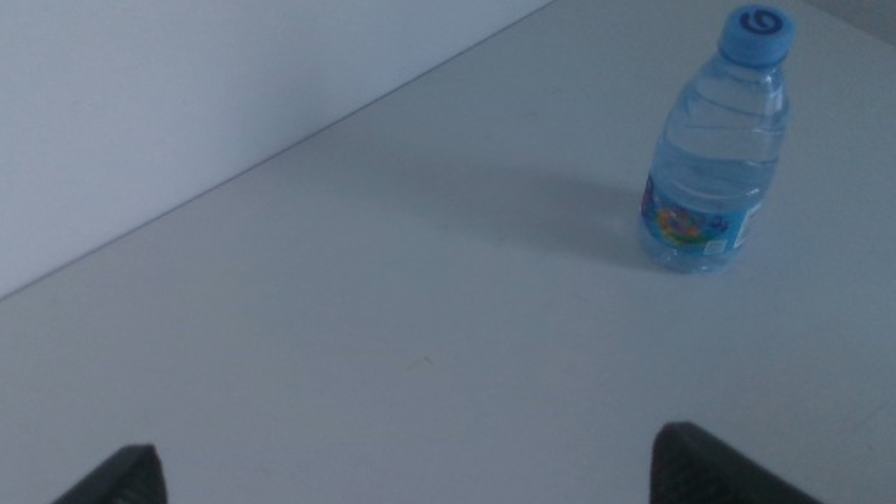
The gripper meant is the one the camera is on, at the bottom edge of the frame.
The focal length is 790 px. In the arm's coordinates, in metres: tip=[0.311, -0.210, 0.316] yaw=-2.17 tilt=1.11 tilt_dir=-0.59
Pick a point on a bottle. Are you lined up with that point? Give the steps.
Bottle: pixel (717, 148)
Going straight down, the gripper lands: below the picture
Error right in the picture: about 0.164 m
Error up in the picture: about 0.274 m
Picture right, in the arm's axes = (cos(yaw), sin(yaw)) = (cos(-2.17), sin(-2.17)) = (-0.564, -0.826)
Picture up, in the arm's axes = (-sin(yaw), cos(yaw)) = (0.826, -0.564)
Move = error right * picture right + error up * picture up = 0.164 * (-0.564, -0.826) + 0.274 * (0.826, -0.564) = (0.134, -0.290) m
New position = tip + move = (0.311, -0.210) + (0.134, -0.290) = (0.445, -0.500) m
Length of the move = sqrt(0.134^2 + (-0.290)^2) = 0.319 m
Lined up (within 0.02 m)? 0.319 >= 0.02, so no
